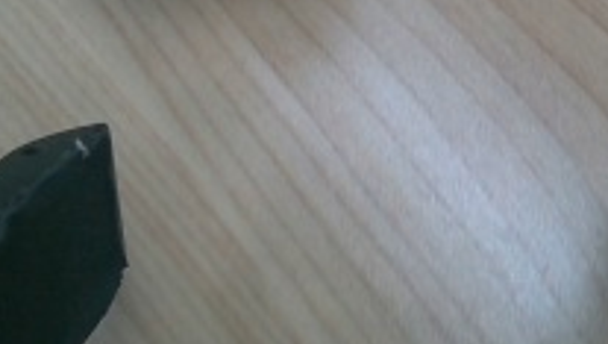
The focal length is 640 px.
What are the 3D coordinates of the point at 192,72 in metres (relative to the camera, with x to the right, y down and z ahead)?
(-0.023, -0.021, 0.133)

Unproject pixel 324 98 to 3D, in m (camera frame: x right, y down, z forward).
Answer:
(0.004, -0.015, 0.129)

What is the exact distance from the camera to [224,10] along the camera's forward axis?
0.14m

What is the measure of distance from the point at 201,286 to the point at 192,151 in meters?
0.03

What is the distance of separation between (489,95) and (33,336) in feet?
0.30

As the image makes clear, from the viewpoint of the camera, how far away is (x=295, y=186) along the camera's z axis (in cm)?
12.5

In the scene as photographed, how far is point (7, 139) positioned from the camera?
13.3 centimetres

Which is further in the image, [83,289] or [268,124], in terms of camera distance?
[268,124]

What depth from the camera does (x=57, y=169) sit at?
0.08 m

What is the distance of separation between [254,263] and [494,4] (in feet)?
0.24

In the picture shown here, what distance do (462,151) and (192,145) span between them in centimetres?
5.3

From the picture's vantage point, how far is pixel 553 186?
120 mm

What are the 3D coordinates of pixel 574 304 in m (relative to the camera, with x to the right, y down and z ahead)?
(0.049, 0.024, 0.114)

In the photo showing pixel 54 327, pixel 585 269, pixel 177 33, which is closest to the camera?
pixel 54 327

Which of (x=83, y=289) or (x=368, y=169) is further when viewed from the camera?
(x=368, y=169)

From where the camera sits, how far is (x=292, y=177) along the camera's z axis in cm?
12.5

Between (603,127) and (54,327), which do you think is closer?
(54,327)

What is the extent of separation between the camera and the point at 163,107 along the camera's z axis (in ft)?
0.43

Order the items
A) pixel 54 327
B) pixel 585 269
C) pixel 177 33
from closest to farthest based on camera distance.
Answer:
1. pixel 54 327
2. pixel 585 269
3. pixel 177 33

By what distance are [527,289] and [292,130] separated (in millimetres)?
54

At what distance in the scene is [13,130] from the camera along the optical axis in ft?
0.44

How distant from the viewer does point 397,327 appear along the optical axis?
0.12 m

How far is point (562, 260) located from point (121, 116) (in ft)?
0.29
